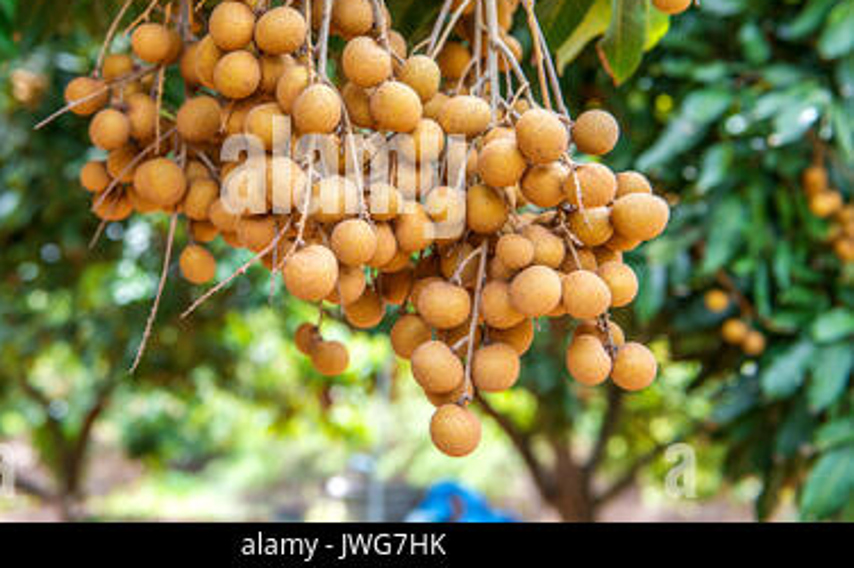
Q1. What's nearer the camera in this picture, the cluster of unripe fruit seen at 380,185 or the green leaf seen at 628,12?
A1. the cluster of unripe fruit

